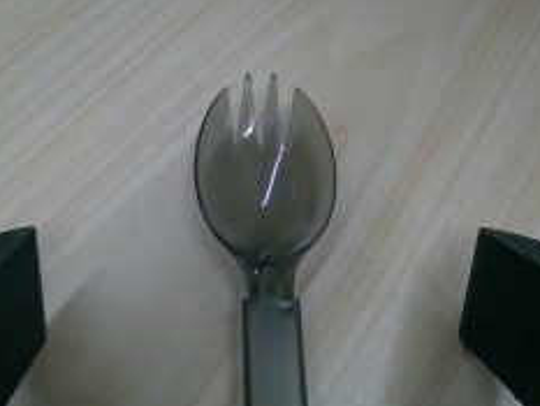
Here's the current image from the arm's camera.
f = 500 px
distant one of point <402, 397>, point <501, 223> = Point <501, 223>
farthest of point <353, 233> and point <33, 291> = Point <353, 233>
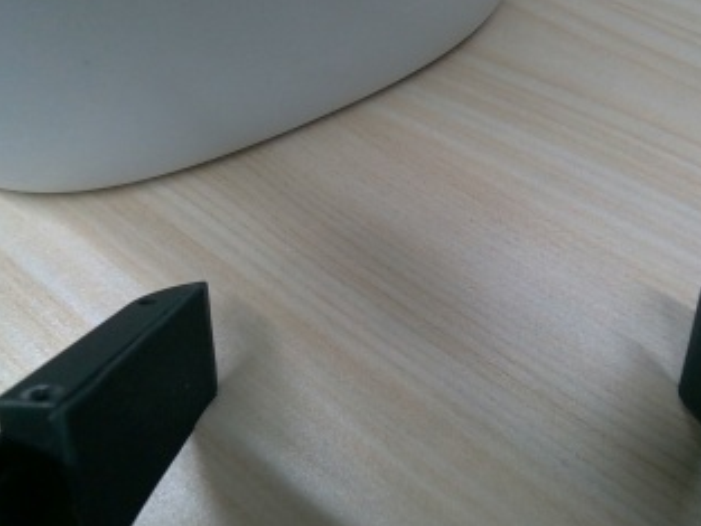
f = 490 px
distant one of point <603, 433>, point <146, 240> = Point <146, 240>
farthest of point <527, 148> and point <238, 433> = Point <527, 148>
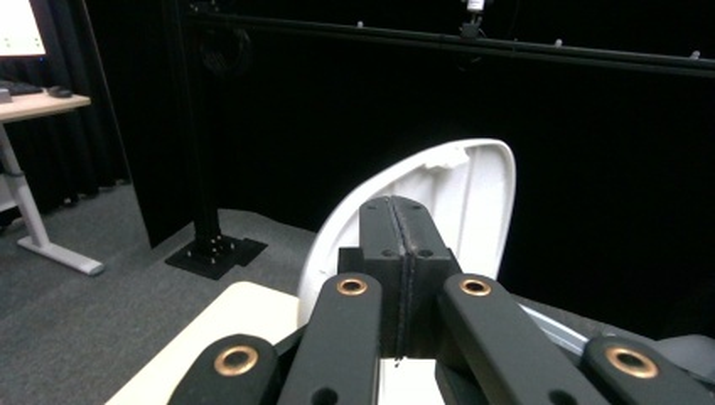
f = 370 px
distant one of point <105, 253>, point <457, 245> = Point <105, 253>
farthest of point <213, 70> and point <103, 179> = Point <103, 179>
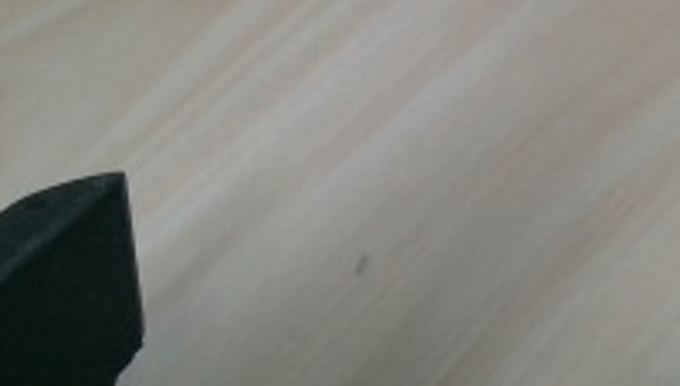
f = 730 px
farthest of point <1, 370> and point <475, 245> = Point <475, 245>
